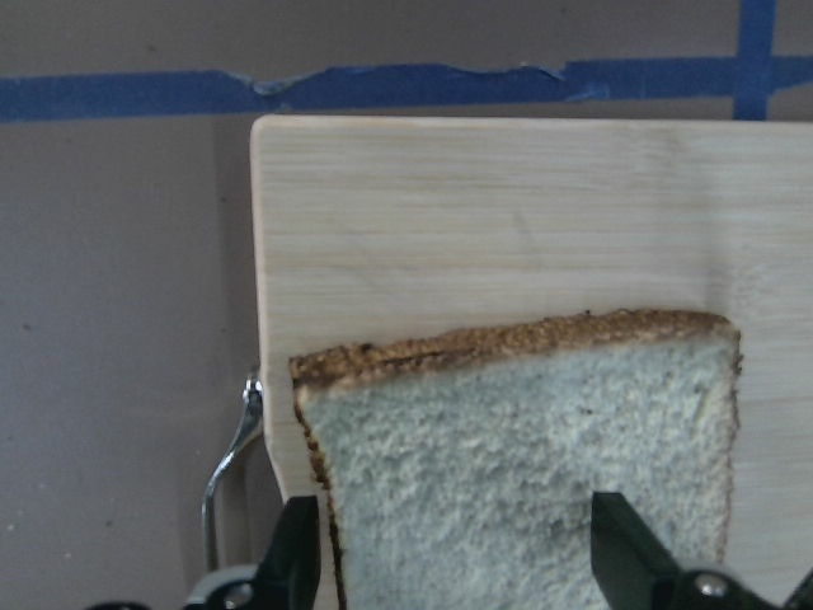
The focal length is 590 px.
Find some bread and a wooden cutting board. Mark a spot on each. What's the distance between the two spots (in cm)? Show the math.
Bread: pixel (464, 445), depth ≈ 13.9 cm
Wooden cutting board: pixel (402, 228), depth ≈ 14.1 cm
Gap in the image plane ≈ 5.3 cm
Depth gap = 14.1 - 13.9 = 0.2 cm
Total distance = sqrt(gap in the image plane^2 + depth gap^2) = sqrt(5.3^2 + 0.2^2) = 5.3 cm
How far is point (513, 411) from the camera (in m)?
0.14
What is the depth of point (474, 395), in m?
0.14
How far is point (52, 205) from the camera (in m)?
0.14
